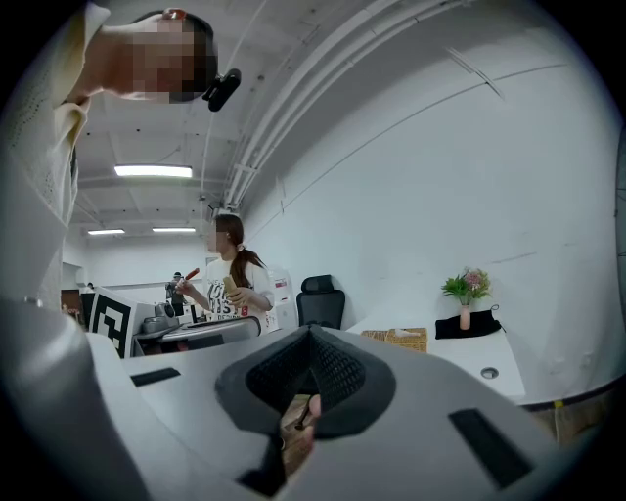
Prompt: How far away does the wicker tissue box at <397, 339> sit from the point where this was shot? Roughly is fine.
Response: 20 inches.

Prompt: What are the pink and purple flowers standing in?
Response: A pinkish vase

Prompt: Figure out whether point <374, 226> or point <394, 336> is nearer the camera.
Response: Point <394, 336>.

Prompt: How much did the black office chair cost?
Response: The photo doesn't show the chair's price, so I can't tell.

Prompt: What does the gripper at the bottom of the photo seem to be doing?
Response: Holding a small brownish object

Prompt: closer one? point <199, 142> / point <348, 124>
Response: Point <348, 124>.

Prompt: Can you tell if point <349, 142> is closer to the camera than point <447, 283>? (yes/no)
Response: No.

